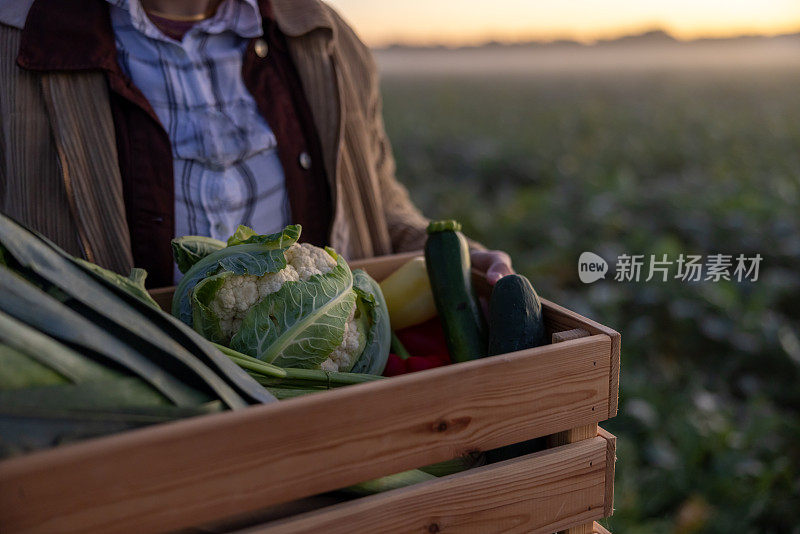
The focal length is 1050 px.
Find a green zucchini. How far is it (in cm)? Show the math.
Position in the image: (454, 291)
Edges: (439, 221), (470, 359)
Span in pixels = √((470 - 439)² + (359 - 221)²) = 141 px
True span ≈ 14.8 cm
Distance from the camera = focal length · true span / span in pixels = 1050 · 14.8 / 141 = 110.2 cm
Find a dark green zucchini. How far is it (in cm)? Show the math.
Position in the image: (512, 338)
Edges: (514, 274), (516, 456)
Span in pixels = √((516 - 514)² + (456 - 274)²) = 182 px
True span ≈ 17.4 cm
Distance from the camera = focal length · true span / span in pixels = 1050 · 17.4 / 182 = 100.4 cm
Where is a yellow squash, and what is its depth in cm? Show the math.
Position in the image: (409, 295)
Edges: (405, 327), (413, 258)
Span in pixels = √((413 - 405)² + (327 - 258)²) = 69 px
True span ≈ 7.6 cm
Distance from the camera = focal length · true span / span in pixels = 1050 · 7.6 / 69 = 115.7 cm
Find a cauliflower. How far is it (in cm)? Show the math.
Position in the image: (270, 283)
Edges: (224, 281), (354, 317)
Span in pixels = √((354 - 224)² + (317 - 281)²) = 135 px
True span ≈ 12.6 cm
Distance from the camera = focal length · true span / span in pixels = 1050 · 12.6 / 135 = 98.0 cm
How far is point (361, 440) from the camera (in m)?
0.851
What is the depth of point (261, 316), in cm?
96.5
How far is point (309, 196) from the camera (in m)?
1.331
